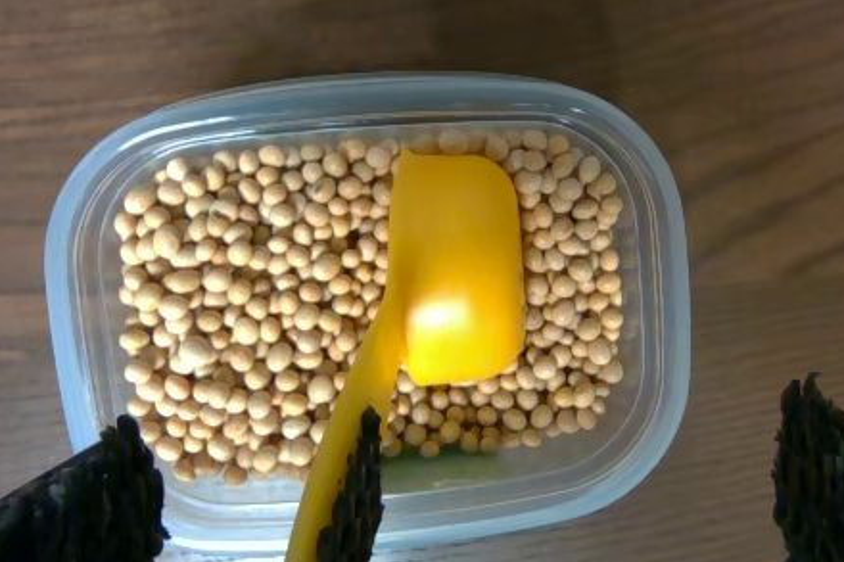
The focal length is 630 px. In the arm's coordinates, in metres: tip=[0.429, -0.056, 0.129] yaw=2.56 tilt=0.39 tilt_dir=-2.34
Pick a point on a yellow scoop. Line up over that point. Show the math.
Yellow scoop: pixel (447, 325)
Where the gripper would land: (431, 373)
Gap right in the picture ≈ 0.004 m
Gap up in the picture ≈ 0.014 m
Picture right, in the arm's axes = (cos(yaw), sin(yaw)) = (cos(2.56), sin(2.56)) = (-0.836, 0.549)
Picture up, in the arm's axes = (-sin(yaw), cos(yaw)) = (-0.549, -0.836)
Move = gap right × picture right + gap up × picture up = 0.004 × (-0.836, 0.549) + 0.014 × (-0.549, -0.836) = (-0.011, -0.010) m
New position = tip + move = (0.429, -0.056) + (-0.011, -0.010) = (0.418, -0.066) m
Length of the move = √((-0.011)² + (-0.010)²) = 0.015 m
Lined up already (within 0.02 m)? 0.015 < 0.02, so yes
